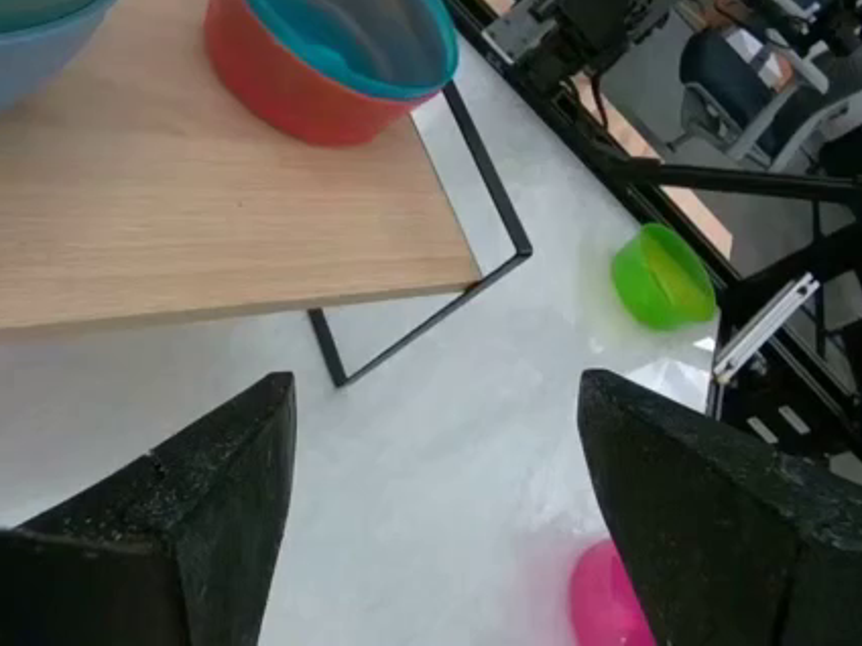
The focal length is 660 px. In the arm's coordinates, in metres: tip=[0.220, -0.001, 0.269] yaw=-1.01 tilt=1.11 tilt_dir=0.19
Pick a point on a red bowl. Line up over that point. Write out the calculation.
Red bowl: pixel (301, 108)
Going straight down, the gripper lands at: (43, 631)
Offset right in the picture ≈ 0.011 m
Offset up in the picture ≈ 0.177 m
Picture right, in the arm's axes = (cos(yaw), sin(yaw)) = (cos(-1.01), sin(-1.01)) = (0.532, -0.847)
Picture up, in the arm's axes = (-sin(yaw), cos(yaw)) = (0.847, 0.532)
Move = offset right × picture right + offset up × picture up = 0.011 × (0.532, -0.847) + 0.177 × (0.847, 0.532) = (0.156, 0.085) m
New position = tip + move = (0.220, -0.001) + (0.156, 0.085) = (0.376, 0.084) m
Distance to move = √(0.156² + 0.085²) = 0.178 m
Lined up to begin with (within 0.02 m)? 0.178 ≥ 0.02, so no
